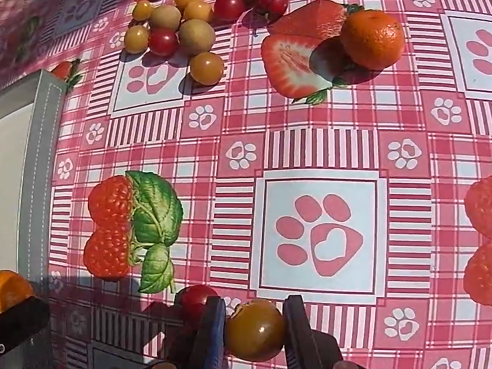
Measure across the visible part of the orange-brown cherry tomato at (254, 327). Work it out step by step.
Physical size ≈ 2.3 cm
Edge pixels: (254, 298), (254, 362)
Size in pixels = 362 - 298 = 64 px
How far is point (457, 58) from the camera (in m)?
0.170
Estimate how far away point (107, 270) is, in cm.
22.4
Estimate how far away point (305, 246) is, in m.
0.184
